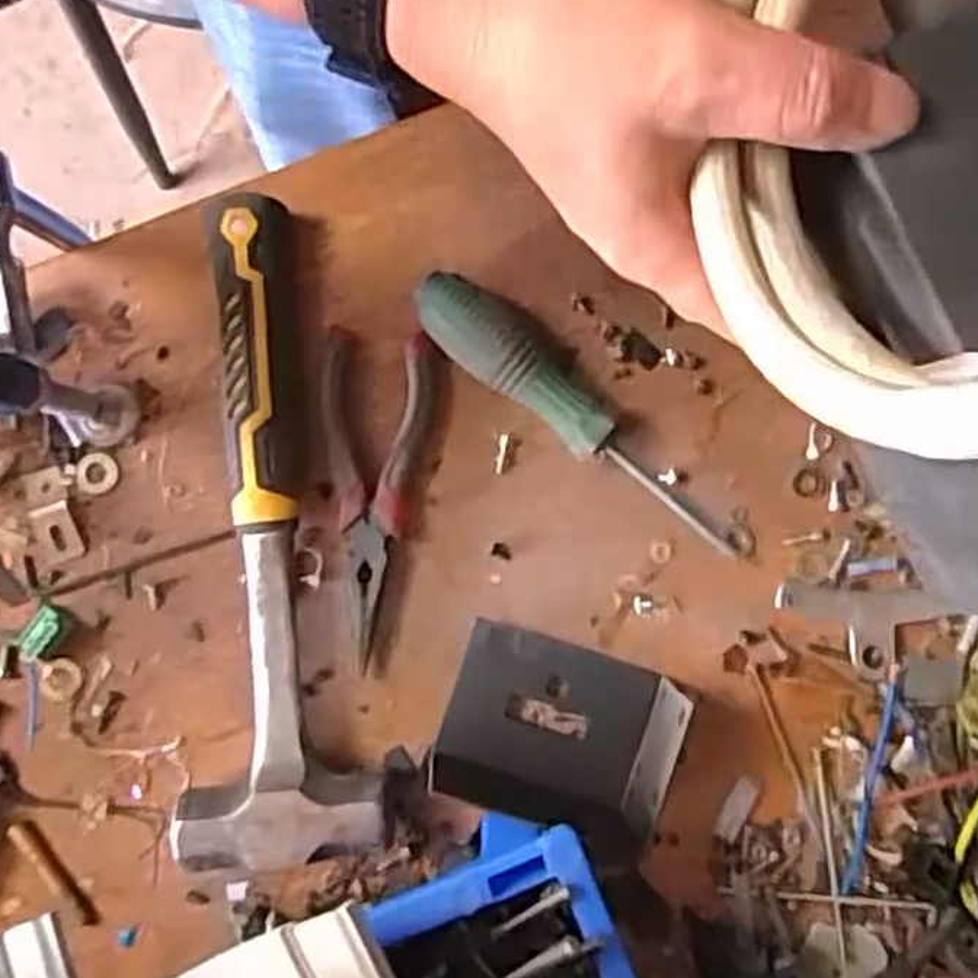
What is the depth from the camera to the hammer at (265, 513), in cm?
46.8
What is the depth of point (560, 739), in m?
0.428
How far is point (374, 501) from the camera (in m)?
0.465
